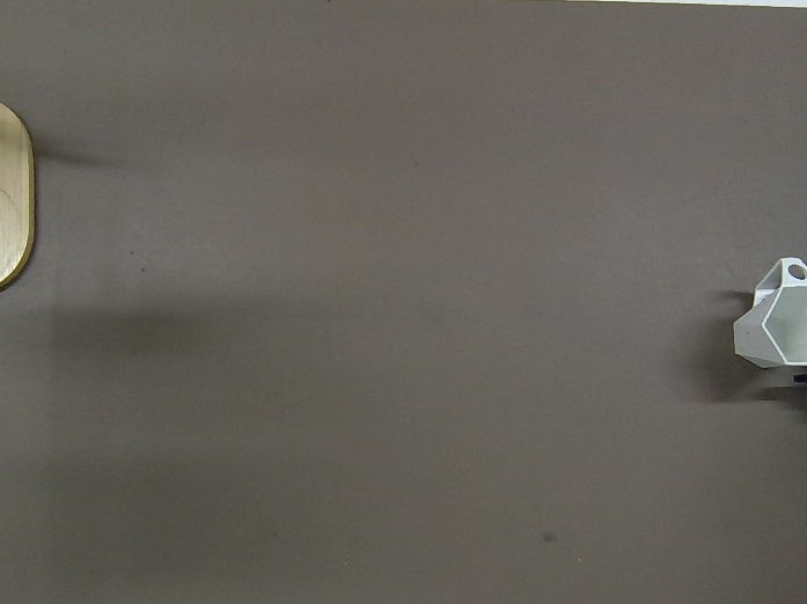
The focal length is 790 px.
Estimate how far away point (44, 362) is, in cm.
84.3
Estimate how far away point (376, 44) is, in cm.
88.2
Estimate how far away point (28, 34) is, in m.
0.880
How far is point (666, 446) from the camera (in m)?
0.847
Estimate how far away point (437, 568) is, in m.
0.836
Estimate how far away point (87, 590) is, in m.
0.825
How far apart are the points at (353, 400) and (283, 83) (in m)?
0.362
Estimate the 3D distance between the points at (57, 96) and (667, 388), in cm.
74.4
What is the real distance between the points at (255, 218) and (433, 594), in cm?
45.0
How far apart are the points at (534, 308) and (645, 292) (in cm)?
12.2
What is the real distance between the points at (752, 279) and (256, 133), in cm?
56.8
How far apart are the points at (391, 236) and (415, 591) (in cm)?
38.3
